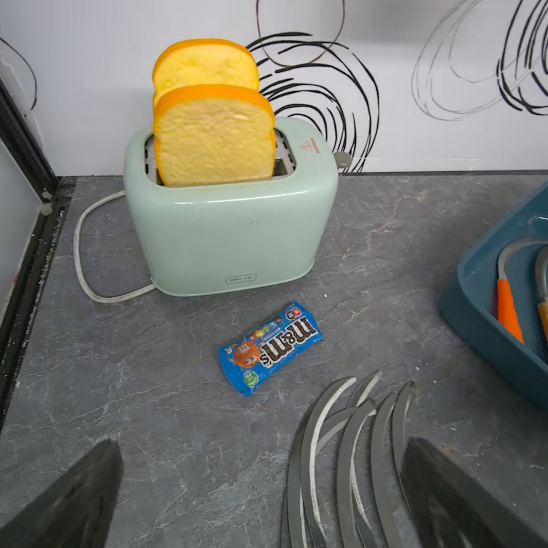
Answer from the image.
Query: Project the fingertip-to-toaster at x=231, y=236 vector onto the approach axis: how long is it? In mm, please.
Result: 239 mm
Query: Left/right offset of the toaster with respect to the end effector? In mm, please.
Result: Left by 30 mm
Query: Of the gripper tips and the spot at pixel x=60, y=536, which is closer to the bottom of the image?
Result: The spot at pixel x=60, y=536
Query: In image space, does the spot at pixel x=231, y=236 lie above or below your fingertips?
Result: Above
